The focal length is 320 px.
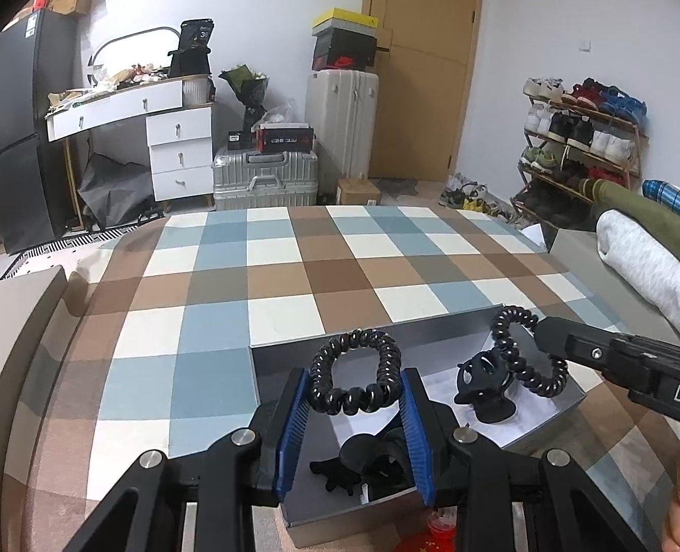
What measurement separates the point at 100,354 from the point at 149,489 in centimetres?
23.5

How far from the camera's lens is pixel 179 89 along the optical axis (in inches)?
45.80

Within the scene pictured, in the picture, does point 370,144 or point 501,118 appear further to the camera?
point 501,118

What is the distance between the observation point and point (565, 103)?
3.402 feet

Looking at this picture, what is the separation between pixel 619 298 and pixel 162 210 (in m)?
1.85

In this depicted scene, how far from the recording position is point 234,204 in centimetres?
133.2

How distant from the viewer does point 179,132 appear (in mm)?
1292

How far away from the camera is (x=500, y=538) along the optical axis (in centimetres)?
3.8

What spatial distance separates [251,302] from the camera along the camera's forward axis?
0.966 ft

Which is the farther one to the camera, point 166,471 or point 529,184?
point 529,184

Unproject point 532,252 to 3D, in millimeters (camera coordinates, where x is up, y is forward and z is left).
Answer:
(46, 464, -325)

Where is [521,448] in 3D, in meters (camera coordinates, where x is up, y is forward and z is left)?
(-0.095, 0.135, -0.102)

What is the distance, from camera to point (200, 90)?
4.093 ft

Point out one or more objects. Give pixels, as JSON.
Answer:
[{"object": "black hair clip", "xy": [358, 467]}]

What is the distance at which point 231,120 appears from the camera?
1.70 m

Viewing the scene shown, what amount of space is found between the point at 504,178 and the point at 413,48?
3.647 ft

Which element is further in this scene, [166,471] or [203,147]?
[203,147]

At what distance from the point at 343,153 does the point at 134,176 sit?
1209 mm
